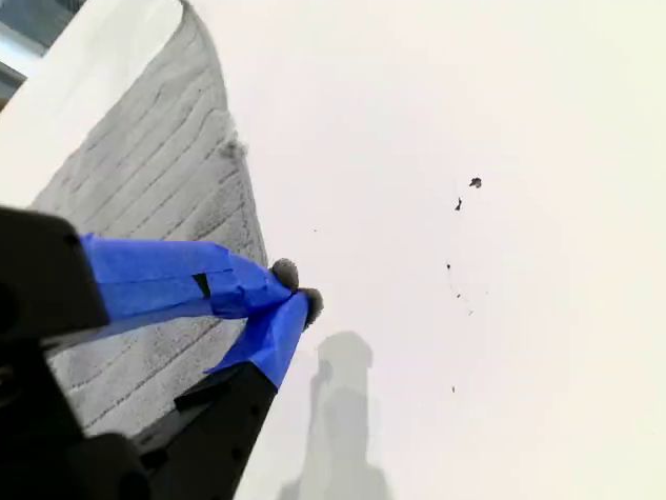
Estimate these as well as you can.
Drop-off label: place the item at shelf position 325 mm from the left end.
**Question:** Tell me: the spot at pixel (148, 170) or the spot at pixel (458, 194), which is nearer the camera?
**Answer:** The spot at pixel (458, 194) is in front.

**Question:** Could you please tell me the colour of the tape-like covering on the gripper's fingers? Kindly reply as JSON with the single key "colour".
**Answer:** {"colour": "blue"}

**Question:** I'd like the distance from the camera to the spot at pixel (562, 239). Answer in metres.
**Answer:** Around 0.134m.

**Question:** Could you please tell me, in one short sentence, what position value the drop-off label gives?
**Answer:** The label gives a position of 325 mm.

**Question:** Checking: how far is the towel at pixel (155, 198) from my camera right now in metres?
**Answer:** The camera is 0.295m from the towel at pixel (155, 198).

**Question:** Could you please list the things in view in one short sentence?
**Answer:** I can see a gripper, a ridged cloth, some small dark specks and a pale surface.

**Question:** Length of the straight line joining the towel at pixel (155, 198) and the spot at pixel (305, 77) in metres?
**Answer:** About 0.122m, straight-line.

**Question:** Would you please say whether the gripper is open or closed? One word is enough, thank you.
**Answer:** Closed

